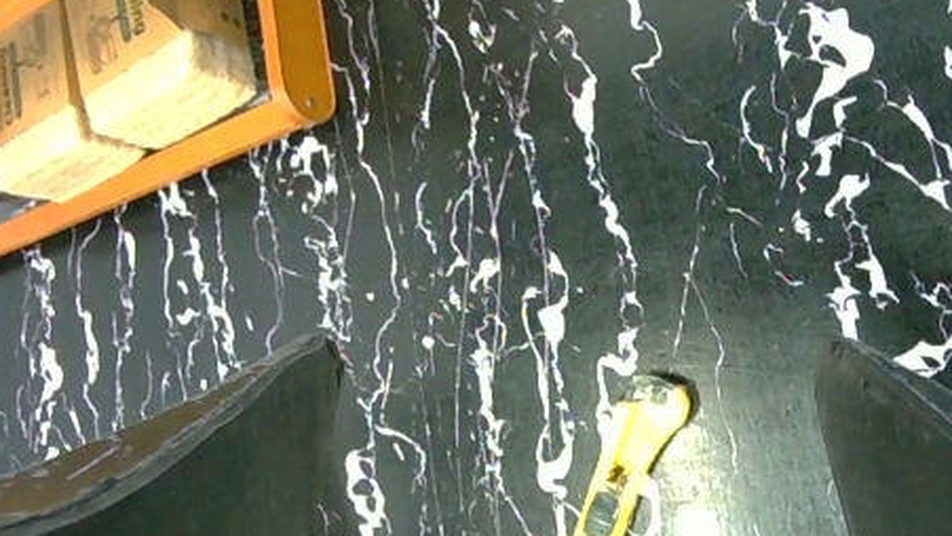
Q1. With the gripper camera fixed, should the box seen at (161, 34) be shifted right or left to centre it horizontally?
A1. right

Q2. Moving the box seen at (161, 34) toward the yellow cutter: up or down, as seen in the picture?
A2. down

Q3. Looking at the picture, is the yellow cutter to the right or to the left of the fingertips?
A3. right

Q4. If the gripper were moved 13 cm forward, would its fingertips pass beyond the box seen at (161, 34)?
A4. no

